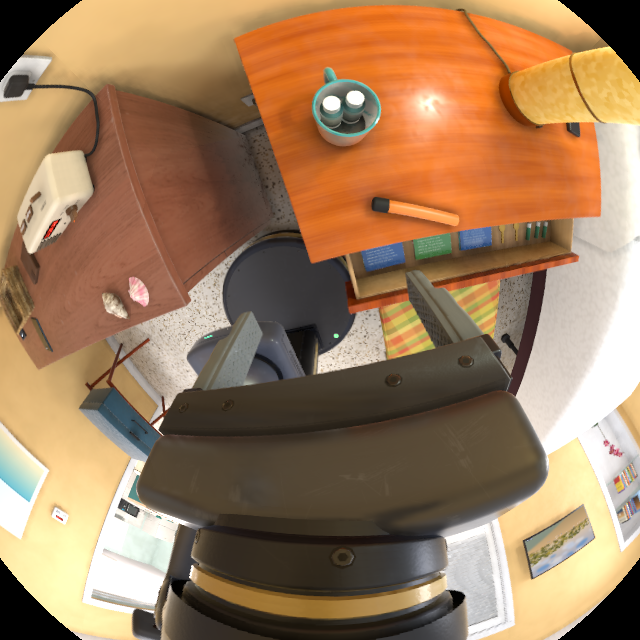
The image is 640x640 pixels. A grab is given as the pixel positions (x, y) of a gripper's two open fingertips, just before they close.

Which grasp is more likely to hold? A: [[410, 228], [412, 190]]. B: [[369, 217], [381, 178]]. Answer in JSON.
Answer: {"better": "A", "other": "off_balance"}

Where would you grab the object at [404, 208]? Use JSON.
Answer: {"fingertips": [[413, 222], [417, 198]]}

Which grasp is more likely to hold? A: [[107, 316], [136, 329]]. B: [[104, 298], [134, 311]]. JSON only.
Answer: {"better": "B", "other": "misses"}

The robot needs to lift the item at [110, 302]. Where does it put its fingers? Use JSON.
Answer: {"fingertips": [[105, 285], [128, 320]]}

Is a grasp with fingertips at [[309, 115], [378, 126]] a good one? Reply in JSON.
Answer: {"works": true}

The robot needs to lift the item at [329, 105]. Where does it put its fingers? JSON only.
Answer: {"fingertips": [[310, 108], [379, 122]]}

